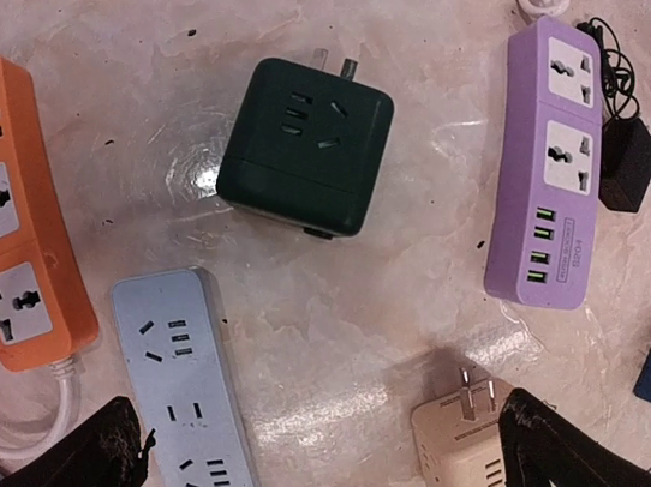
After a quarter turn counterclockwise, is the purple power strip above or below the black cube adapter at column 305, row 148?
Above

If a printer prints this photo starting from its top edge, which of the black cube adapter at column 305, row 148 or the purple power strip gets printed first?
The black cube adapter

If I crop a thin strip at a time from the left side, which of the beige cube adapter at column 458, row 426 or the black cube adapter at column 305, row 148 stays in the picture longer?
The beige cube adapter

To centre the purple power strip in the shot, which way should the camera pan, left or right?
Right

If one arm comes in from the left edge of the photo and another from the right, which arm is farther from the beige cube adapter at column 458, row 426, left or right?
Left

